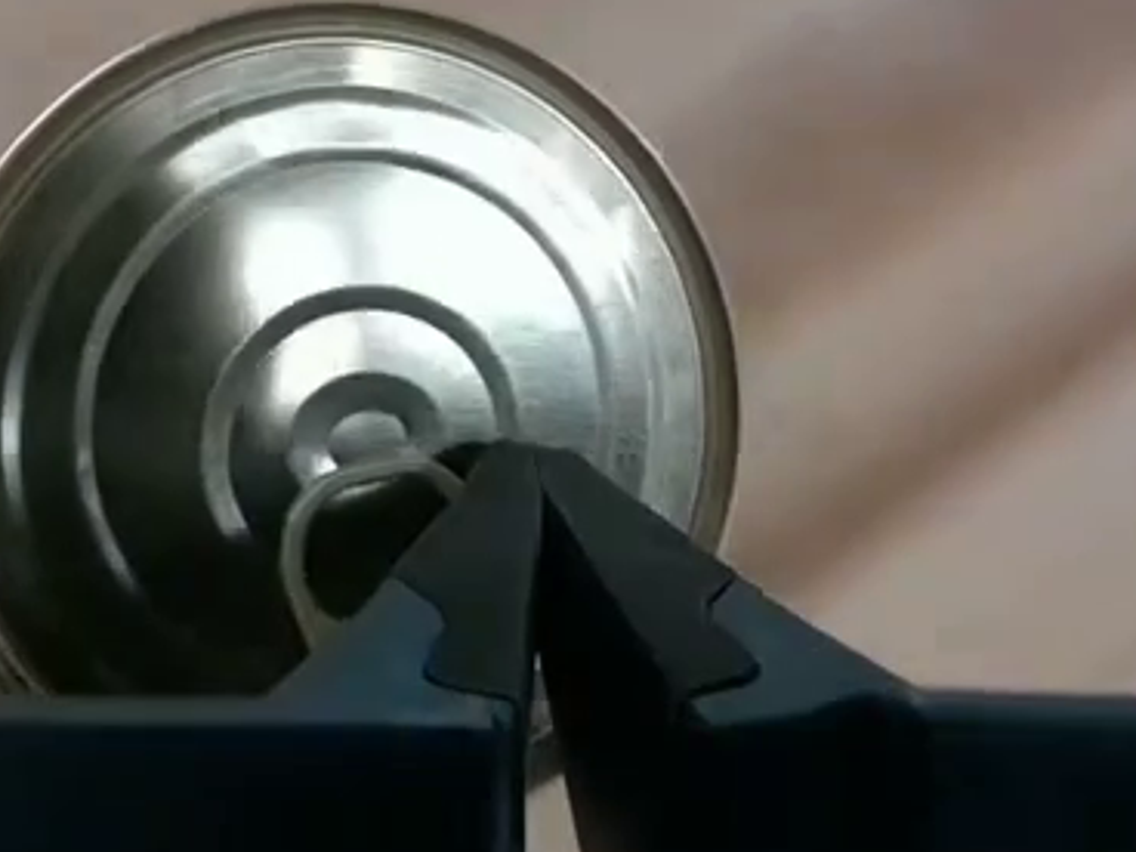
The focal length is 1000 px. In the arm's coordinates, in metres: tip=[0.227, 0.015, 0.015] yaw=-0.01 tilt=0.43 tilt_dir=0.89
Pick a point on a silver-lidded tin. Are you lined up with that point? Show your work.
Silver-lidded tin: at (319, 350)
Where the gripper would land: (460, 461)
Error right in the picture ≈ -0.021 m
Error up in the picture ≈ 0.016 m
Picture right, in the arm's axes = (cos(yaw), sin(yaw)) = (cos(-0.01), sin(-0.01)) = (1.000, -0.010)
Picture up, in the arm's axes = (-sin(yaw), cos(yaw)) = (0.010, 1.000)
Move = error right × picture right + error up × picture up = -0.021 × (1.000, -0.010) + 0.016 × (0.010, 1.000) = (-0.021, 0.016) m
Goal = tip + move = (0.227, 0.015) + (-0.021, 0.016) = (0.206, 0.031) m
Length of the move = √((-0.021)² + 0.016²) = 0.026 m
Lined up (within 0.02 m)? 0.026 ≥ 0.02, so no
